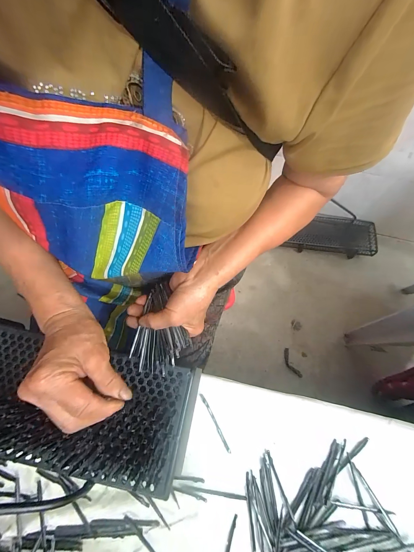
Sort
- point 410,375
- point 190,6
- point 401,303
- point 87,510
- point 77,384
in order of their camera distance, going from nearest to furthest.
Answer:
point 190,6, point 77,384, point 87,510, point 410,375, point 401,303

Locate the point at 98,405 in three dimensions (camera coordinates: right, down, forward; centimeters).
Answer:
(-9.9, 11.9, 21.8)

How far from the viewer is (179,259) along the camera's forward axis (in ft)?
0.706

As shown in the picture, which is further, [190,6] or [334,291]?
[334,291]

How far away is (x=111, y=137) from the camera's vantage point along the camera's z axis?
0.159 m

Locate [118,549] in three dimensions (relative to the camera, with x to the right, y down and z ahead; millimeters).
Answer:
(-117, 362, 315)

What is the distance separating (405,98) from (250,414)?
16.17 inches

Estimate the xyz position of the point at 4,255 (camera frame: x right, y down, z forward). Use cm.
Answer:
(-21.6, -2.2, 25.4)

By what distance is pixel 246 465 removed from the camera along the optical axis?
1.143 feet

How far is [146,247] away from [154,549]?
39.8 cm

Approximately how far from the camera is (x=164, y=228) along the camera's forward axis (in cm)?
20.4

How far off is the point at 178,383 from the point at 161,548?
22.1 centimetres

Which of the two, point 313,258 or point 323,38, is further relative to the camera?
point 313,258

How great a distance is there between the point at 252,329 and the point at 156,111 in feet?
2.882

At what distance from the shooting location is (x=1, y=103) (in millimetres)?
117

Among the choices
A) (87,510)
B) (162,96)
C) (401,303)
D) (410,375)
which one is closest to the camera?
(162,96)

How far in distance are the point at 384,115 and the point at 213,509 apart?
493mm

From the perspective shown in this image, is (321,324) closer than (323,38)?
No

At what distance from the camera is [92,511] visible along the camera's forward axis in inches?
12.68

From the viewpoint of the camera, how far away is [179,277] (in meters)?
0.302

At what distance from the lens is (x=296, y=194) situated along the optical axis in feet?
0.996

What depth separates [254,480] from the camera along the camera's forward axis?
341 millimetres

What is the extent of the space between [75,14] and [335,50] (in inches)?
5.73
